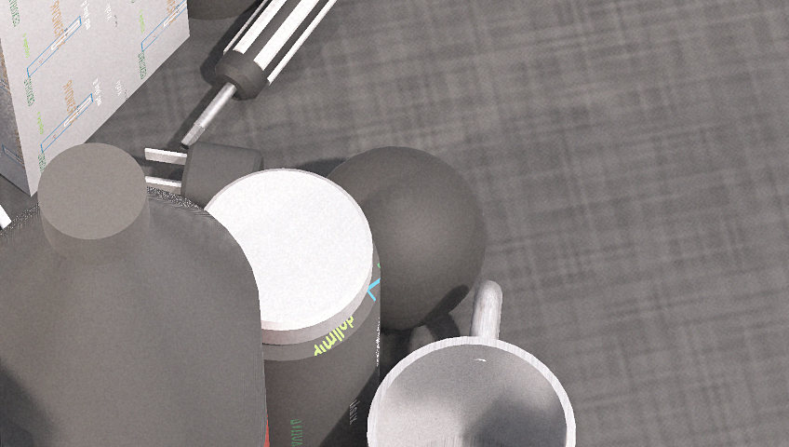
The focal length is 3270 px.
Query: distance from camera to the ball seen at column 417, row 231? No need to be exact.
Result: 46 inches.
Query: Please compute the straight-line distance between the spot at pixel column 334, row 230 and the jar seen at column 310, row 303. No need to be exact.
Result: 1 inch.
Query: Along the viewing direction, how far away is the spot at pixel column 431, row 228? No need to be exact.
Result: 46 inches.
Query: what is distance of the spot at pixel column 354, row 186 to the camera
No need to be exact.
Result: 46 inches.
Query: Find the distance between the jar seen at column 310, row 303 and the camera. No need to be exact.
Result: 42 inches.
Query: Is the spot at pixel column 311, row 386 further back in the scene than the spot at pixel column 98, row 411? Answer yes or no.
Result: Yes.
